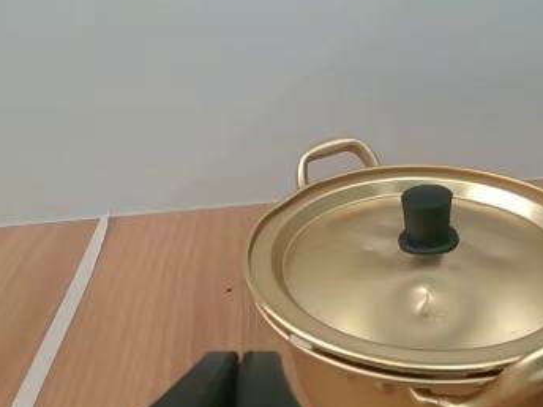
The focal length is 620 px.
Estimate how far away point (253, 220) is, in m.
0.477
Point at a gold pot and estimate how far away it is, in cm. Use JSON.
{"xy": [434, 306], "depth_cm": 25.0}
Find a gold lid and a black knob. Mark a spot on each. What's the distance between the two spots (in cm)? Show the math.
Gold lid: pixel (529, 275), depth ≈ 26.4 cm
Black knob: pixel (428, 234), depth ≈ 27.3 cm
Gap across the image ≈ 4.6 cm
Depth gap = 27.3 − 26.4 = 0.9 cm
Distance = √(gap across the image² + depth gap²) = √(4.6² + 0.9²) = 4.7 cm
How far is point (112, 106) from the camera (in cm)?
45.4
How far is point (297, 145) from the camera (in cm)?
47.6
